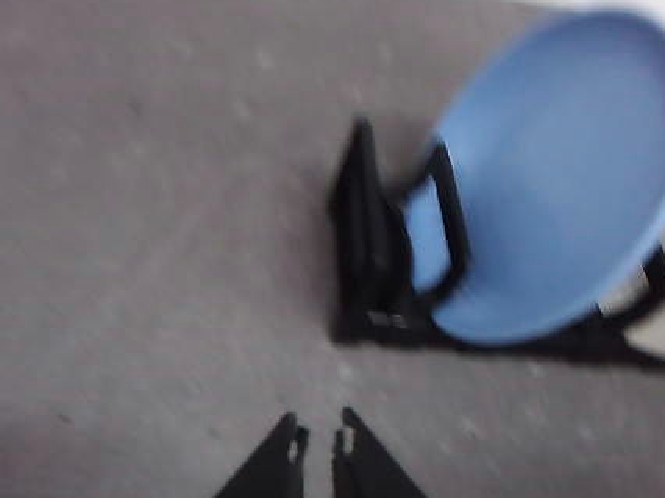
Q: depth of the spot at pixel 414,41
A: Roughly 66.0 centimeters
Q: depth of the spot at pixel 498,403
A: Roughly 41.9 centimeters
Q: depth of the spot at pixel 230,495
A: Roughly 9.4 centimeters
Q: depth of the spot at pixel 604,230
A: Roughly 36.1 centimeters
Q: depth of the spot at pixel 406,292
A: Roughly 42.3 centimeters
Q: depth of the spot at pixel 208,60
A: Roughly 56.7 centimeters
